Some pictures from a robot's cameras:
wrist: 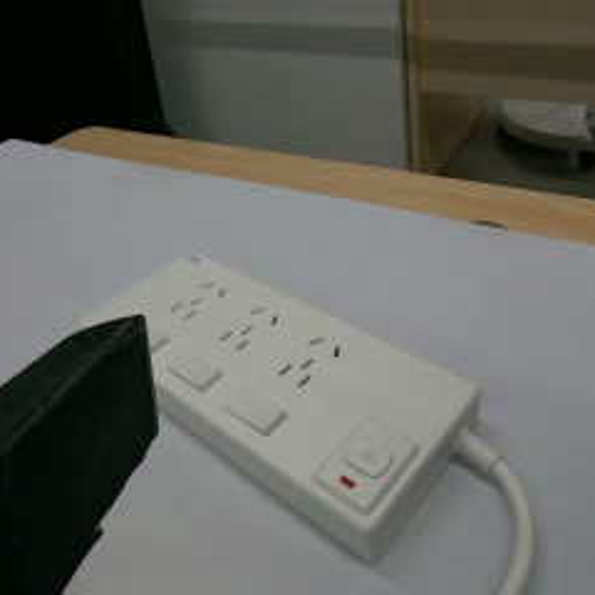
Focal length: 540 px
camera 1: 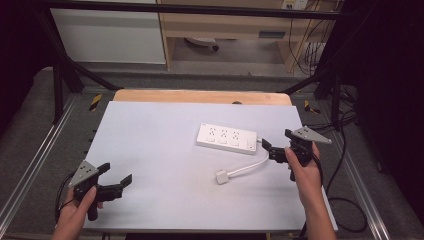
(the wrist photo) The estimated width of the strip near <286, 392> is 8.7 centimeters.
